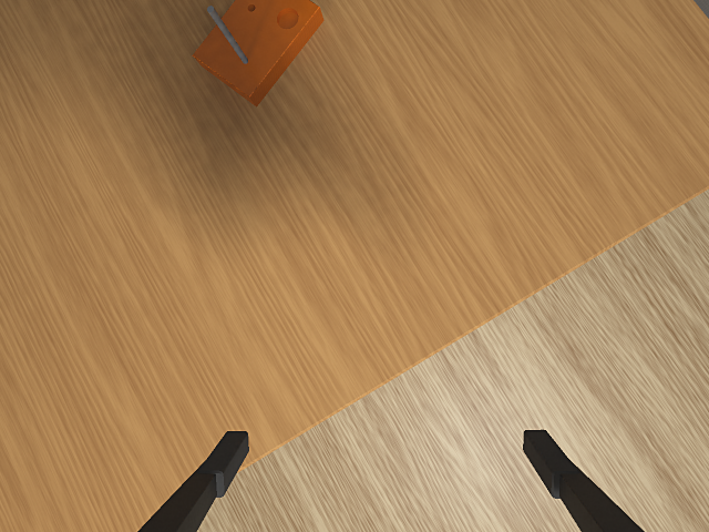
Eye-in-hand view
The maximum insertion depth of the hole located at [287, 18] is 0.2 in.
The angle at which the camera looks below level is 81°.
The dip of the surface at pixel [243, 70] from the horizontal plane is 0°.
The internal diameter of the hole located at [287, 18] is 0.6 in.
